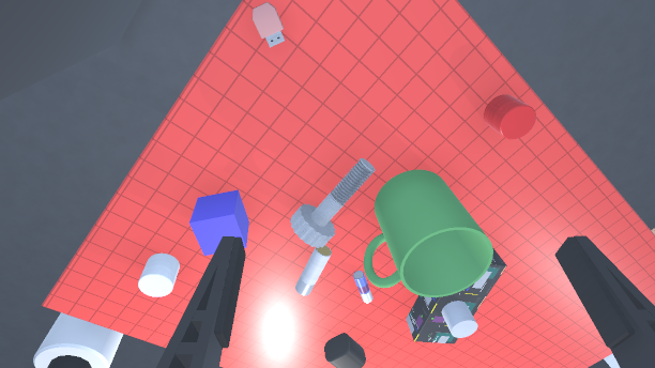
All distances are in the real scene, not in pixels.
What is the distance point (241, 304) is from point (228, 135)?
0.801ft

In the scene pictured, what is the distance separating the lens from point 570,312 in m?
0.572

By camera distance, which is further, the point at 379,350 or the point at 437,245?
the point at 379,350

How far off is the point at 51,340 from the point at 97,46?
0.795 metres

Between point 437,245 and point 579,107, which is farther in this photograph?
point 579,107

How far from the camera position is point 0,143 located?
4.013 feet

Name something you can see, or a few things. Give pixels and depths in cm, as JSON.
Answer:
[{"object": "block", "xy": [218, 219], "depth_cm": 34.4}, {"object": "cylinder", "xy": [509, 117], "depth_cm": 33.6}, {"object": "mug", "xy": [417, 218], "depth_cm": 33.0}, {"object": "battery", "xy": [313, 270], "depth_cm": 42.7}, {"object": "plug", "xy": [268, 24], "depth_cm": 29.1}, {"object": "bolt", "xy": [317, 220], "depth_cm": 37.3}]

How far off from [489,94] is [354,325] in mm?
363

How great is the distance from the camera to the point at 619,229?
0.483 m

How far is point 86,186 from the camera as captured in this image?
1348 mm

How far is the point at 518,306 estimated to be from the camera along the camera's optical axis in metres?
0.547

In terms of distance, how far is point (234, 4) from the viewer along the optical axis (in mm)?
1090

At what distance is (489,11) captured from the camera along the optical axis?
47.01 inches

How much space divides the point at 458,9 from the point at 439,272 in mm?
254

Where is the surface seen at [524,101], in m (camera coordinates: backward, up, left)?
(-0.366, 0.085, -0.202)

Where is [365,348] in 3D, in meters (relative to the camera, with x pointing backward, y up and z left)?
(-0.557, -0.257, -0.059)

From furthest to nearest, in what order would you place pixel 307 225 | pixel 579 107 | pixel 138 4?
1. pixel 579 107
2. pixel 138 4
3. pixel 307 225

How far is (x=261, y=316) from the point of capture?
48.9 cm
